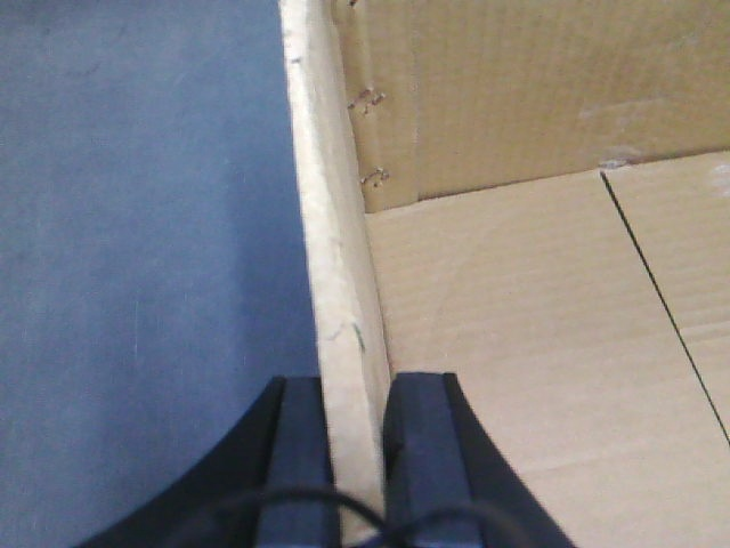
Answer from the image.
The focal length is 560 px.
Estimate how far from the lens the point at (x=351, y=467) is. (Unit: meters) Looks like 0.082 m.
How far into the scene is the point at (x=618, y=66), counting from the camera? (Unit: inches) The point at (x=618, y=66) sits about 10.4 in away.
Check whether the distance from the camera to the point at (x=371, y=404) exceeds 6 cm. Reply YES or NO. YES
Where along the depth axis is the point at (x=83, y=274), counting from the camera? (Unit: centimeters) 50.3 cm.
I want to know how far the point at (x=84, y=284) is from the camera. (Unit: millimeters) Looks like 498 mm.
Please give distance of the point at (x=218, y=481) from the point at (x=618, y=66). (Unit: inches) Just about 10.4 in.
